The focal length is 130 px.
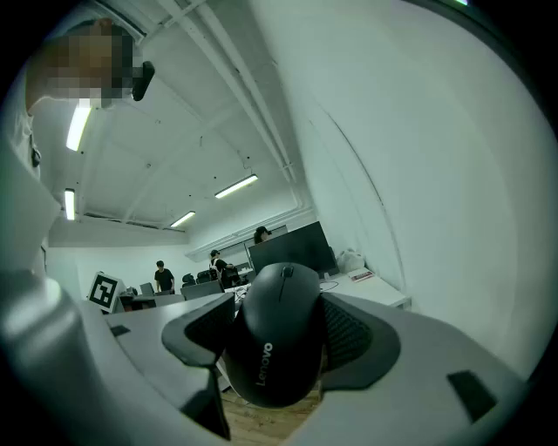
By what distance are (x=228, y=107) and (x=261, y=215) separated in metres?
2.794

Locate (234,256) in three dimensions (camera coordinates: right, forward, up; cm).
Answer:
(-147.5, 425.6, -99.2)

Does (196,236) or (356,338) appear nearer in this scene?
(356,338)

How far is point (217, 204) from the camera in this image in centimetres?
427.6

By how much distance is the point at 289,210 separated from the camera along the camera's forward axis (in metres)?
3.639

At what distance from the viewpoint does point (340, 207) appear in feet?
3.968

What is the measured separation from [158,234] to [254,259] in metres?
4.971

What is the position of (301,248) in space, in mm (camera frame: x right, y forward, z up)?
(171, 963, -161)

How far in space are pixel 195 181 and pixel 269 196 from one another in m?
2.097

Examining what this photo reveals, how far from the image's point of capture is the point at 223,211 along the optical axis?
4.257 m

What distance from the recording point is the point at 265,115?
59.41 inches

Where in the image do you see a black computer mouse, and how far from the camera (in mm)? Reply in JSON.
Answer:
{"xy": [277, 348], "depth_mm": 70}

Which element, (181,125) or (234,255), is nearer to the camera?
(181,125)

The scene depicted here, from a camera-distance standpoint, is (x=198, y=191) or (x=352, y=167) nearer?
(x=352, y=167)

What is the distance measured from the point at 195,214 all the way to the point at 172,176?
206.9 cm

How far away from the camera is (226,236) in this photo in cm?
409.4

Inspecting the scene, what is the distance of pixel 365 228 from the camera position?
0.742m

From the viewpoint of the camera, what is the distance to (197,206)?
397.9 cm
